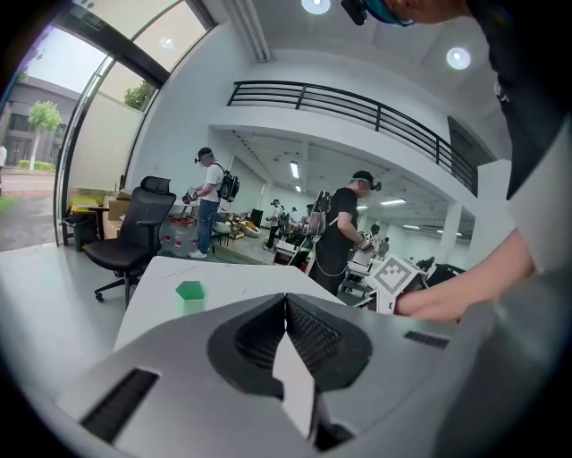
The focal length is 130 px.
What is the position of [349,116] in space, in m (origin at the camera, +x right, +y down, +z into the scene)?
(1.170, -2.012, 1.889)

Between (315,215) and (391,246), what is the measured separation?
4.998 metres

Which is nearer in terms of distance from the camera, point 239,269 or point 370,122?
point 239,269

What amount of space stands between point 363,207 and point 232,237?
4634 mm

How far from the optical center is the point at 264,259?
3.204m

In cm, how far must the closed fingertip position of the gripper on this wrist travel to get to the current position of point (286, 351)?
25.7

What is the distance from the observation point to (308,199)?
192.69 inches

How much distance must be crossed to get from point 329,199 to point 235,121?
2340 millimetres

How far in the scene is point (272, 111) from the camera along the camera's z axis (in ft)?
6.235

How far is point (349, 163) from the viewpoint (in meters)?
2.822

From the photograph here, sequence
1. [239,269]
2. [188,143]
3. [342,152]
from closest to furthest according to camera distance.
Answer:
[239,269], [188,143], [342,152]

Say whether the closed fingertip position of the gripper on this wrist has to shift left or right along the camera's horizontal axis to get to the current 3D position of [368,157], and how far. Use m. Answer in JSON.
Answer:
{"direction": "right", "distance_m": 1.444}

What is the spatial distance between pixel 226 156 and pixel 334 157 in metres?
2.679

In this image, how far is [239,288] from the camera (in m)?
0.421

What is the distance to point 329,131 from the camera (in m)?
1.825

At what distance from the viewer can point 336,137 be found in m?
1.825

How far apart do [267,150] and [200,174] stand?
200.4 centimetres

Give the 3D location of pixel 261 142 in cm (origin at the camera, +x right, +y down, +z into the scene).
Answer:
(-60.4, -221.9, 314.9)

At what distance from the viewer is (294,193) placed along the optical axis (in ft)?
16.046

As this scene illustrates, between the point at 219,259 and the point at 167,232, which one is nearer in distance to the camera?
the point at 167,232

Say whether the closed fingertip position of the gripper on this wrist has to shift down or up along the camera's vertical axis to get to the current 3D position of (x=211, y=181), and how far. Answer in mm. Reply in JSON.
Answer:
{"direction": "up", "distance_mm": 687}

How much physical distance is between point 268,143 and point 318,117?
1659 millimetres

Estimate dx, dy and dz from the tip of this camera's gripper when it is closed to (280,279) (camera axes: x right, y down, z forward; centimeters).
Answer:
(-2.7, 17.9, 46.3)

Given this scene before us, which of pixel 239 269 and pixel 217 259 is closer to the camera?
pixel 239 269

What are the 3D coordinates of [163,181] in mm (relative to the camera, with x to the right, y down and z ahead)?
(-1242, -474, 1056)

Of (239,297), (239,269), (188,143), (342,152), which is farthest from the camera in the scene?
(342,152)

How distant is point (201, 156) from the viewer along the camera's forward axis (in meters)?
1.584
